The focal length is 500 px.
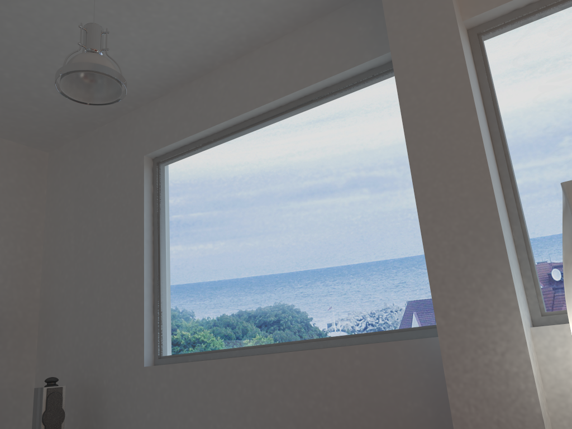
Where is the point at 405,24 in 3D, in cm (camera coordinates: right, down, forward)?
(71, -113, 296)

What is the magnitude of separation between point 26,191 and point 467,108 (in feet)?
14.1

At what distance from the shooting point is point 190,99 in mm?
4208

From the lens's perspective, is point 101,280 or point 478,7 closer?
point 478,7

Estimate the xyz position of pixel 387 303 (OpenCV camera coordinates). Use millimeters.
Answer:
(621, 543, 3018)

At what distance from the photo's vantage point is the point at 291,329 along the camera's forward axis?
336cm

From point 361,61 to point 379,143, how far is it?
572 millimetres

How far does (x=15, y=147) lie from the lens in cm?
502

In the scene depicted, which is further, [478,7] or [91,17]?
[91,17]

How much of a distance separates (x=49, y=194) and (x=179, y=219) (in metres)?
1.85

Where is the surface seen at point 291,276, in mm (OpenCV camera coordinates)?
(41, 429, 3442)

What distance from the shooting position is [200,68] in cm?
406

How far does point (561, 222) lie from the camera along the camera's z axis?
2583mm

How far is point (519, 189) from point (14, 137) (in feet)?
15.0

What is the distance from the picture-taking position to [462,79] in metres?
2.69

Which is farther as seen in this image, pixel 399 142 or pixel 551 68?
pixel 399 142

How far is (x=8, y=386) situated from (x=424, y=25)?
4497 mm

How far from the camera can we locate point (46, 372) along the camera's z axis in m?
4.57

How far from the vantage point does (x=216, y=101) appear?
402cm

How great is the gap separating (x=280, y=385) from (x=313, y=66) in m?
2.19

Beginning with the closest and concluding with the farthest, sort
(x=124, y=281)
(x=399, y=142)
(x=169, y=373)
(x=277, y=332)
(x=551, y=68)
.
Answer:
(x=551, y=68), (x=399, y=142), (x=277, y=332), (x=169, y=373), (x=124, y=281)

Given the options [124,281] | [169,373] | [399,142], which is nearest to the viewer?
[399,142]

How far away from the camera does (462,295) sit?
247 cm
